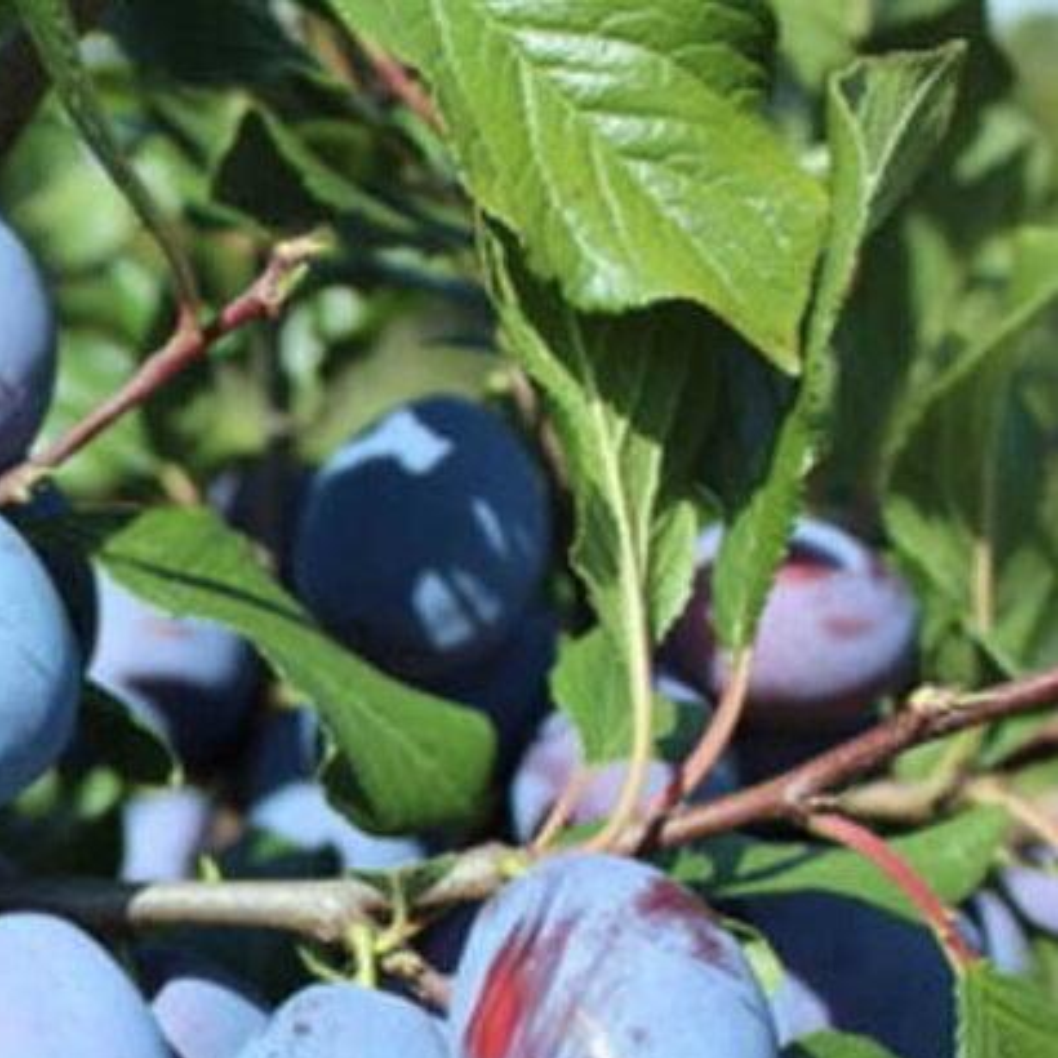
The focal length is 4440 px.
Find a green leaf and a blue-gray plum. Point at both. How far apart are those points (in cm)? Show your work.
Green leaf: at (863, 199), depth ≈ 48.5 cm
Blue-gray plum: at (615, 1051), depth ≈ 46.3 cm
Offset in the image plane ≈ 9.5 cm
Depth offset = 48.5 - 46.3 = 2.2 cm
Total distance = sqrt(offset in the image plane^2 + depth offset^2) = sqrt(9.5^2 + 2.2^2) = 9.8 cm
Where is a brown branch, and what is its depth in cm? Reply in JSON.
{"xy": [166, 365], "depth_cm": 50.6}
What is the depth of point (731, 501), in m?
0.52
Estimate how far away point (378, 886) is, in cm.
49.7
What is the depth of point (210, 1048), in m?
0.52
